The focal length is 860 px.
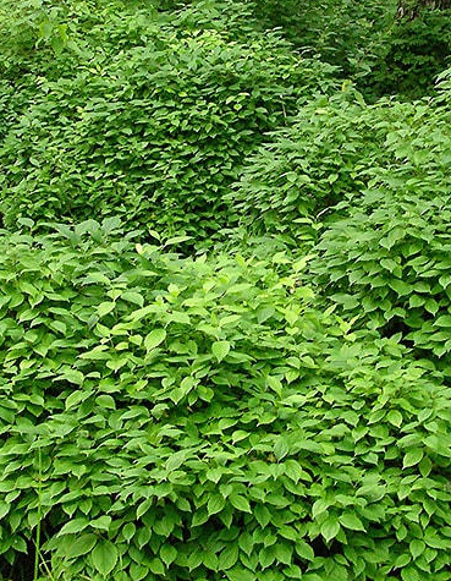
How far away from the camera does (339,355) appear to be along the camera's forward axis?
3492mm

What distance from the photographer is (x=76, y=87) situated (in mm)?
6547

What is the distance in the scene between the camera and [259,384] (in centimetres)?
333

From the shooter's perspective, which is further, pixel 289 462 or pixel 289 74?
pixel 289 74

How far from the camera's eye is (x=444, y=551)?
121 inches

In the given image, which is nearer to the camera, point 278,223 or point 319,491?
point 319,491

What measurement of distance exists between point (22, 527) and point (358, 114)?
128 inches

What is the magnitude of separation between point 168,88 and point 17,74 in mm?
2509

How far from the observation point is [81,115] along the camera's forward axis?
6300mm

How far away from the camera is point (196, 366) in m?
3.28

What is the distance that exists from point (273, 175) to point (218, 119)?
0.84m

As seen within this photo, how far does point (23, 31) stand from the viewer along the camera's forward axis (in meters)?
7.66

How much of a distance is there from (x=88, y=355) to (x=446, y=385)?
4.95 feet

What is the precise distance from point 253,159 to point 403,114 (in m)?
0.99

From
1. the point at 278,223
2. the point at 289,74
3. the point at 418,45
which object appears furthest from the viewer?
the point at 418,45

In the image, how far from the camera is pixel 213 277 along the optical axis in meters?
3.70

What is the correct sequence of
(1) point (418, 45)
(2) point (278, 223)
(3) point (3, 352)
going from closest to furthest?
1. (3) point (3, 352)
2. (2) point (278, 223)
3. (1) point (418, 45)

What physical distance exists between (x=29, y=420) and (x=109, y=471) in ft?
1.47

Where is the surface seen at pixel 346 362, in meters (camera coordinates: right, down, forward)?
(0.48, 0.28, 3.42)

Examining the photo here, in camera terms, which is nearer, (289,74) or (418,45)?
(289,74)

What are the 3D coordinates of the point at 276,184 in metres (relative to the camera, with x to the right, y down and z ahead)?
(0.31, -0.63, 5.05)

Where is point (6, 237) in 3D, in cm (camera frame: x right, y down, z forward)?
(-103, -25, 410)

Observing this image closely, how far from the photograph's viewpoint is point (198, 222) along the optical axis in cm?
565
